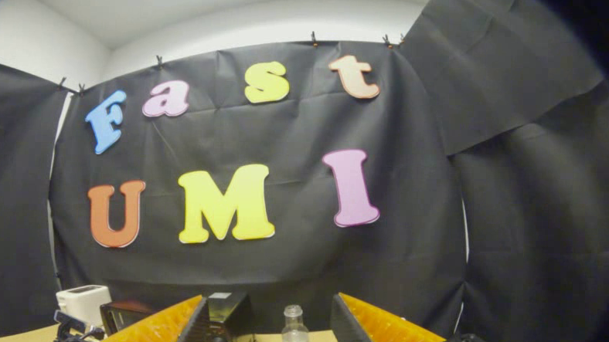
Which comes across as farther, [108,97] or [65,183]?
[108,97]

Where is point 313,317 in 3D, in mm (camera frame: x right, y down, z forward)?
(50, 560, 710)

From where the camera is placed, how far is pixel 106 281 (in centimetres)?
66.2

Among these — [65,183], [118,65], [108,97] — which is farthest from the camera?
[118,65]

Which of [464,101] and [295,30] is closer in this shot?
[464,101]

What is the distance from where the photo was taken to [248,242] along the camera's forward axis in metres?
0.788

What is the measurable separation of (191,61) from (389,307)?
151.1 cm

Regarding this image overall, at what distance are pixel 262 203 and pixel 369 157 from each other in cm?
43.4

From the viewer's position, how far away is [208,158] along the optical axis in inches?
34.87

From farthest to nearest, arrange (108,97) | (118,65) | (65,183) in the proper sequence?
(118,65) → (108,97) → (65,183)

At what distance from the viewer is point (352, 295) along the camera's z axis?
2.444 ft

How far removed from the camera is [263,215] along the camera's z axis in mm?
824

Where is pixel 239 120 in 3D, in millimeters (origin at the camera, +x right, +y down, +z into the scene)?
(-248, -231, 945)

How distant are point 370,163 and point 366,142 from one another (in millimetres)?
94

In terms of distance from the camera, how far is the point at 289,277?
0.751 meters

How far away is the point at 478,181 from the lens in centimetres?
73.2

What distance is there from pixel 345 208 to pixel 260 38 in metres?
1.318

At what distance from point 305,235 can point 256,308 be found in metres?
0.338

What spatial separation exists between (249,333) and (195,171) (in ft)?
2.185

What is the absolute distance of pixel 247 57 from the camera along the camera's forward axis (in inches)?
42.35

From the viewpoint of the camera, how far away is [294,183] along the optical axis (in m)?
0.867

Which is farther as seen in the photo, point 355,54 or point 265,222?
point 355,54

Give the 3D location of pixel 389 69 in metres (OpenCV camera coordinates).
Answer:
(0.416, -0.557, 1.046)
